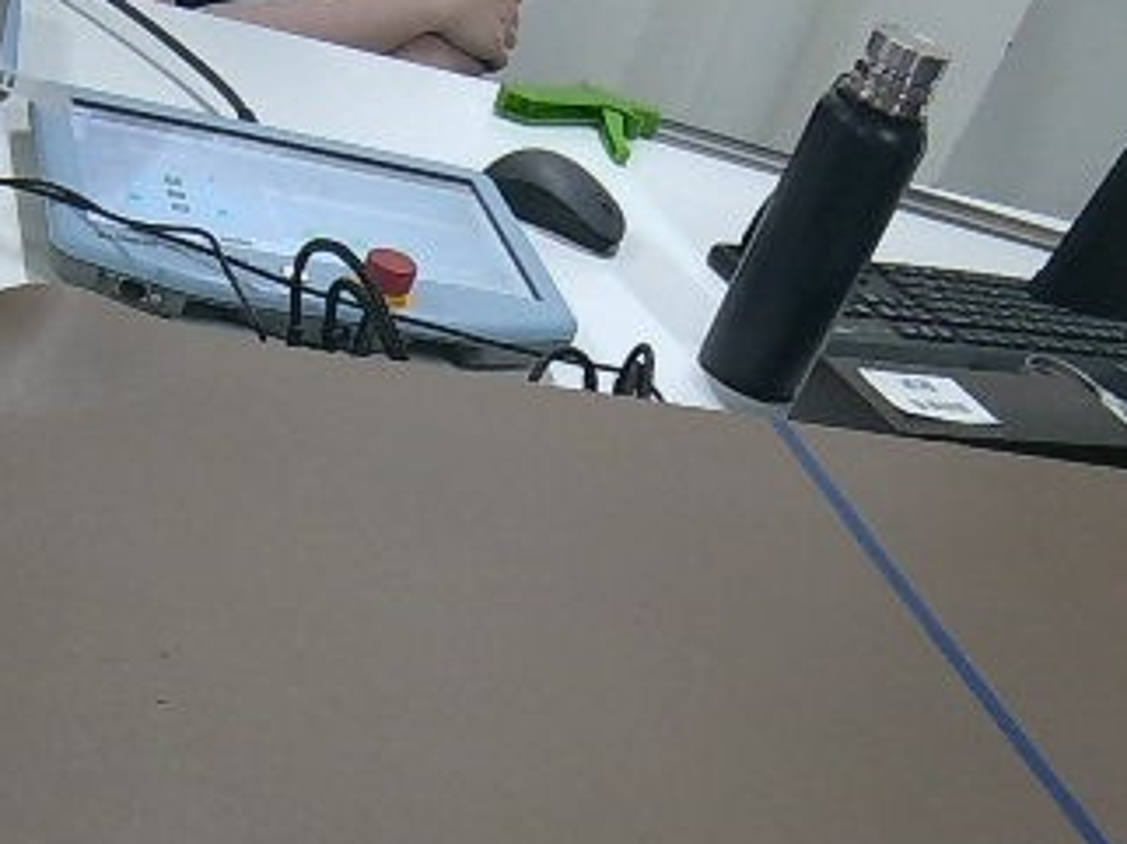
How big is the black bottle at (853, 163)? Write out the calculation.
True size ~ 22.7 cm
Endpoints: (736, 386), (919, 39)
Apparent size = sqrt((919 - 736)**2 + (386 - 39)**2) = 392 px
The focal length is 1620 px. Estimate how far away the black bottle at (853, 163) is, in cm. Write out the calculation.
Distance = focal length * true size / apparent size = 1620 * 22.7 / 392 = 93.8 cm
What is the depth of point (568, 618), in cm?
56.1
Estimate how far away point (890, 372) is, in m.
0.95
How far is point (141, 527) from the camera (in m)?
0.52
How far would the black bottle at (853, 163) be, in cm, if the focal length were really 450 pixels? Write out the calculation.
Distance = focal length * true size / apparent size = 450 * 22.7 / 392 = 26.1 cm
